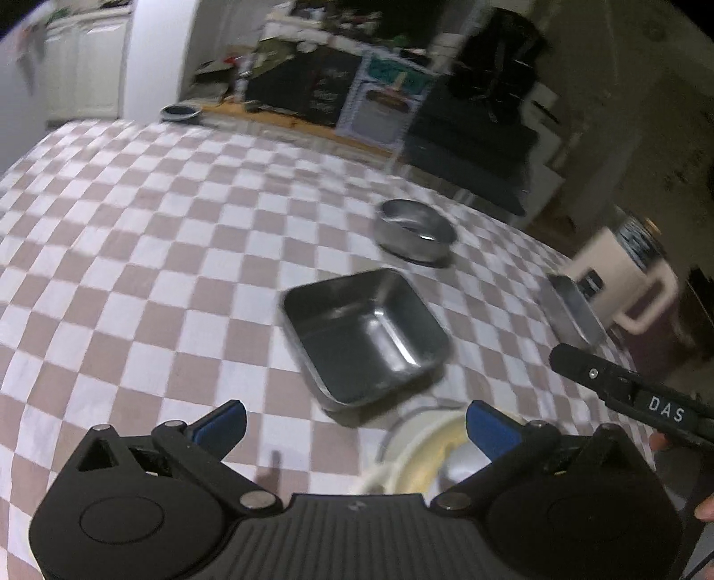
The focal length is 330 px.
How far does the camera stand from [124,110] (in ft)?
4.579

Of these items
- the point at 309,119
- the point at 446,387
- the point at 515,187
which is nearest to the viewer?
the point at 446,387

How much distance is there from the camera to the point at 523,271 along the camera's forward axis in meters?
0.523

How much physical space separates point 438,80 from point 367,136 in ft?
1.842

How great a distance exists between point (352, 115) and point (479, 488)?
6.720ft

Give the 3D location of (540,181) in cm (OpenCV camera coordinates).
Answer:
(129.5, -101.8, 193.2)

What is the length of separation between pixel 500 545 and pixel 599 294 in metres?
0.607

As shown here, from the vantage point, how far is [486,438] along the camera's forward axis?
0.118 m

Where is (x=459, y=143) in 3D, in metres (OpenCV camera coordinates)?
(0.611, -1.085, 1.705)

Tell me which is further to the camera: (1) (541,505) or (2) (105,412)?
(2) (105,412)

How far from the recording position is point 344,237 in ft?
1.280

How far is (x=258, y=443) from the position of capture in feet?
0.731

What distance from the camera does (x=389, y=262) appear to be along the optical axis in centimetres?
39.3

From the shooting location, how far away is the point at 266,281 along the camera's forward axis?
12.18 inches

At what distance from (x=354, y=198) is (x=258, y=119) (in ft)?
5.484

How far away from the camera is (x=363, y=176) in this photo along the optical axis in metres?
0.497

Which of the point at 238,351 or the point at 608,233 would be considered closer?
the point at 238,351
